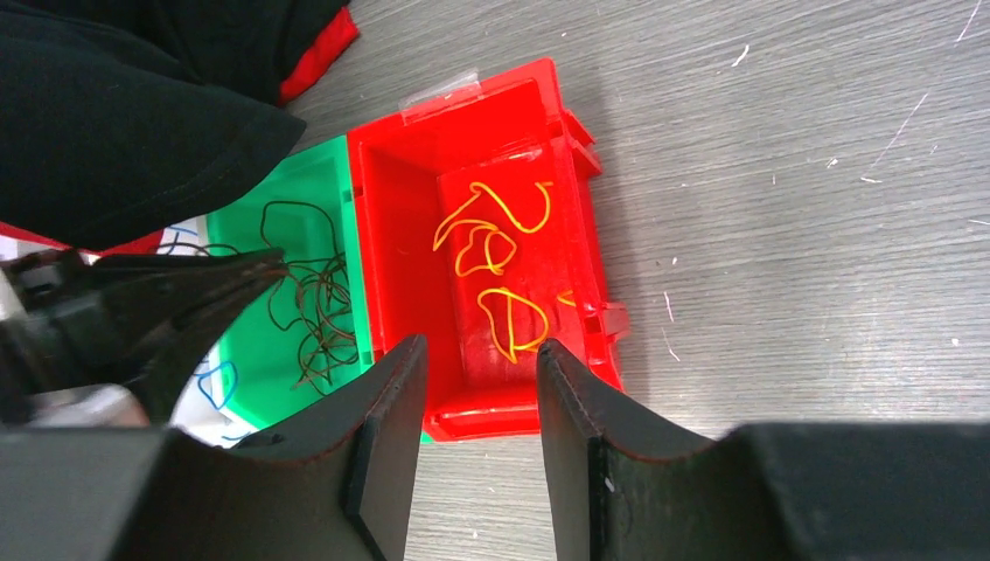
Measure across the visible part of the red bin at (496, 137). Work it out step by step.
Actual size: about 18.0 cm
Edge pixels: (456, 90), (518, 434)
Size in the image = sqrt((518 - 456)^2 + (434 - 90)^2) = 350 px
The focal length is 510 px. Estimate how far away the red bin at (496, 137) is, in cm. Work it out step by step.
Depth = focal length * actual size / size in the image = 510 * 18.0 / 350 = 26.2 cm
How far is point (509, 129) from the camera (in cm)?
27.9
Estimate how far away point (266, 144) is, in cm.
22.8
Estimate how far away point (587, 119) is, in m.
0.30
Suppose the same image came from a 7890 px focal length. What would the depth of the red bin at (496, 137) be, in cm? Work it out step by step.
Depth = focal length * actual size / size in the image = 7890 * 18.0 / 350 = 405.8 cm
